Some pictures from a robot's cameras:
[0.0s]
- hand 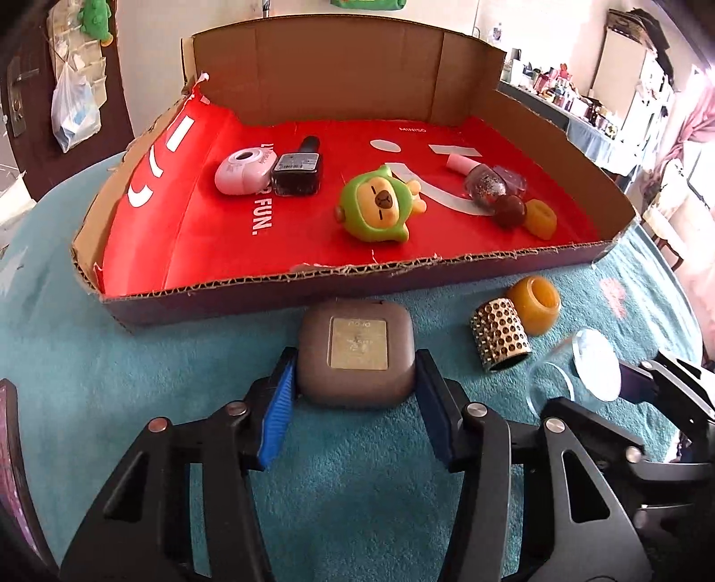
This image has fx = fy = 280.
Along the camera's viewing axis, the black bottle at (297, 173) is 176 mm out.
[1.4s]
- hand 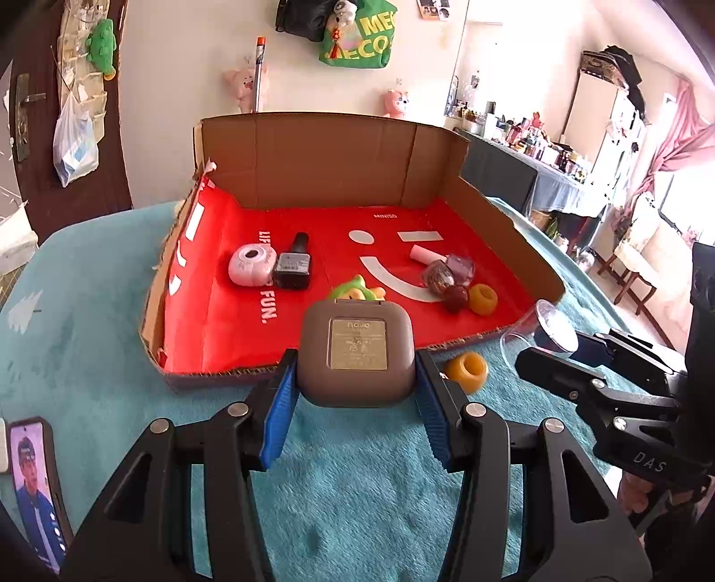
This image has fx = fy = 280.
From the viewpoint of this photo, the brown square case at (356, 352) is 108 mm away.
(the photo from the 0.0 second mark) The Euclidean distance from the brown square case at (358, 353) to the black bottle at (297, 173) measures 131 mm.
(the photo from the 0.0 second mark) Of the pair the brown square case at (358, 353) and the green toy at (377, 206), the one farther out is the green toy.
